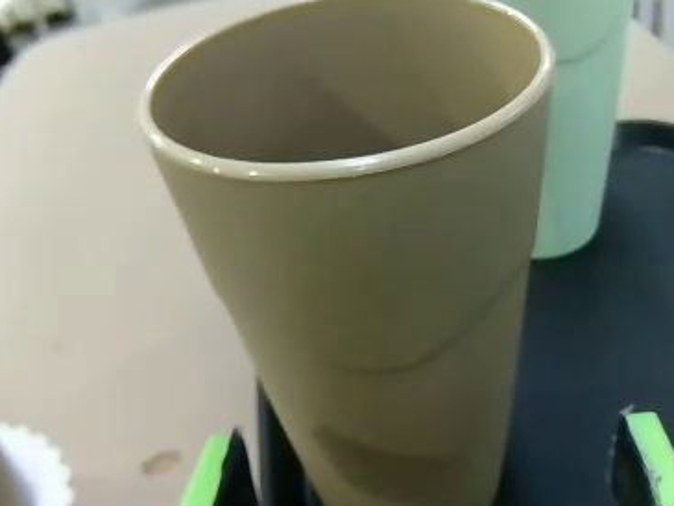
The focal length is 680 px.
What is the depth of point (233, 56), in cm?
16.1
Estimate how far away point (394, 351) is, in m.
0.130
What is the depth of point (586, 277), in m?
0.299
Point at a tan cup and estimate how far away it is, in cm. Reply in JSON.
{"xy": [396, 226], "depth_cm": 10.8}
